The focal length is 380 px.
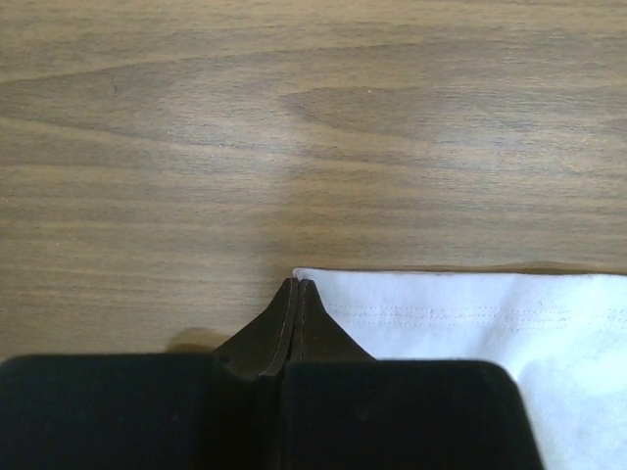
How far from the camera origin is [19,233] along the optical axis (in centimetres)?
15.3

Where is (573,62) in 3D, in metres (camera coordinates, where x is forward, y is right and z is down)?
(0.128, 0.087, -0.060)

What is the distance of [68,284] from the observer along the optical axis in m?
0.16

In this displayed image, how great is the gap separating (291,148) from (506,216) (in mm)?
85

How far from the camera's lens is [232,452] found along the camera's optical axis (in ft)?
0.16

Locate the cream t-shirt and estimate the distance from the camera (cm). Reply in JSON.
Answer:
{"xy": [471, 314], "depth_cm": 15.1}

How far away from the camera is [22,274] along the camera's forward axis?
0.517 feet

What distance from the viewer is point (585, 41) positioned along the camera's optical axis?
12.7cm

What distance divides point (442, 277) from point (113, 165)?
13.3 centimetres

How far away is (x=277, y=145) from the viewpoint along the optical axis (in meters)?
0.14

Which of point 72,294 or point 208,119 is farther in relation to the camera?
point 72,294

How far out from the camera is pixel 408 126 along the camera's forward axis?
0.14m

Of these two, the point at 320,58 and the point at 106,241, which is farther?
the point at 106,241

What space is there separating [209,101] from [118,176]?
0.150ft

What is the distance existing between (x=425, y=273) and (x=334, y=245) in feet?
0.12

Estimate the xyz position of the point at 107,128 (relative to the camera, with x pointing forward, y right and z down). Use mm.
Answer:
(140, -77, -41)

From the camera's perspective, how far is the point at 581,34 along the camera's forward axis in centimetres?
12.6
